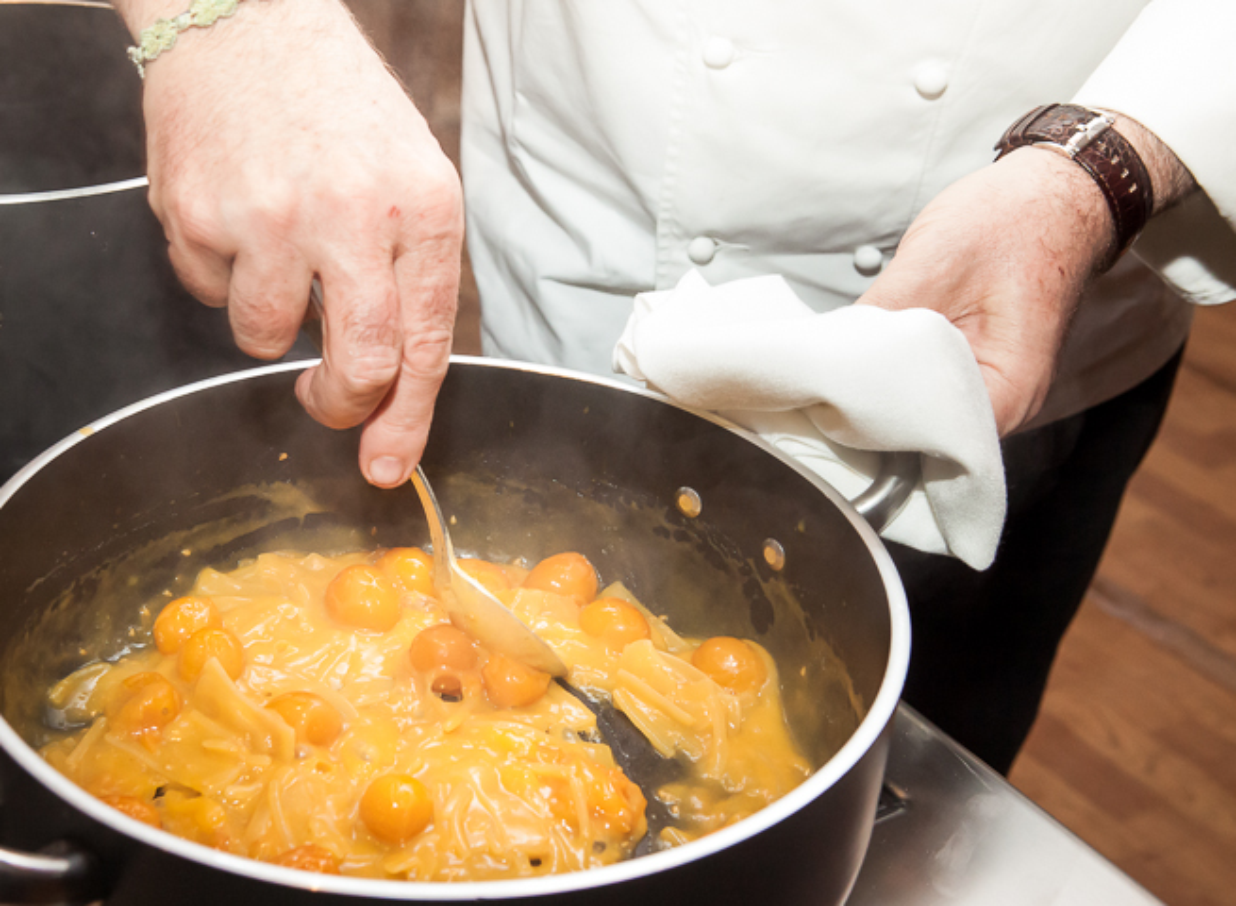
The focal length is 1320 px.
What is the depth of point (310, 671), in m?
0.54
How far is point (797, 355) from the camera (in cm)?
48.4
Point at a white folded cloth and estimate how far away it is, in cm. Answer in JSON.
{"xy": [836, 395], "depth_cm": 48.5}
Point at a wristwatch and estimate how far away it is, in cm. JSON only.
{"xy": [1093, 159], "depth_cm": 54.9}
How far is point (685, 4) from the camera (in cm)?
57.2
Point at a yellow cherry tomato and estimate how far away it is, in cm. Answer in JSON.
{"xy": [731, 663], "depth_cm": 54.6}
